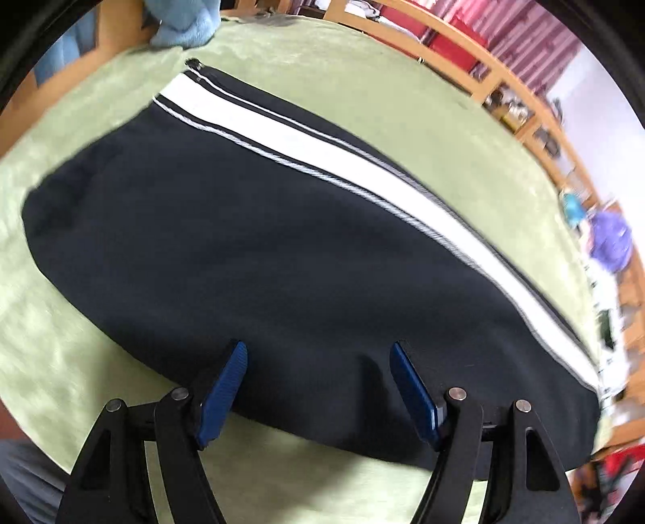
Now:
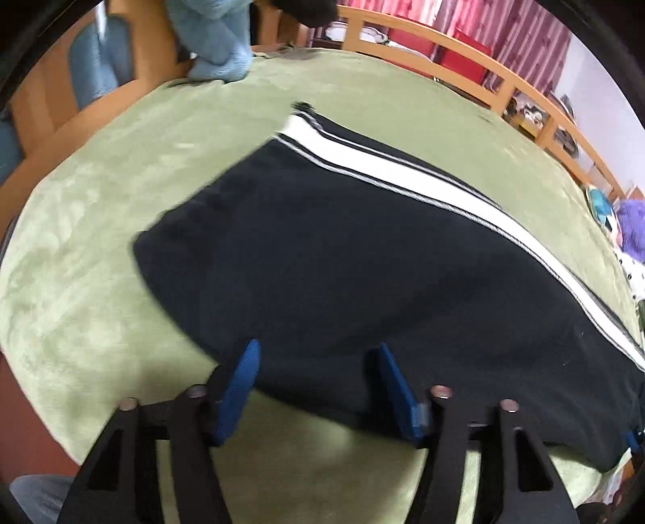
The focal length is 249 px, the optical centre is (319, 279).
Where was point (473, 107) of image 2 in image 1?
[452, 92]
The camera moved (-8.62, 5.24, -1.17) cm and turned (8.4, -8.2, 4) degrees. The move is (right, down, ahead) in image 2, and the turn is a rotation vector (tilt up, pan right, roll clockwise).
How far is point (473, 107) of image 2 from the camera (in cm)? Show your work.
Match in image 1: (452, 92)
Lens distortion: too large to triangulate
Depth ~ 59.3 cm
